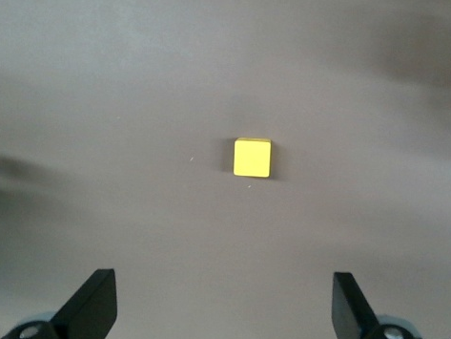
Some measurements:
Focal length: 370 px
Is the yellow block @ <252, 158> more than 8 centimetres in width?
No.
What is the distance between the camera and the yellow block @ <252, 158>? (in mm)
520 millimetres from the camera.
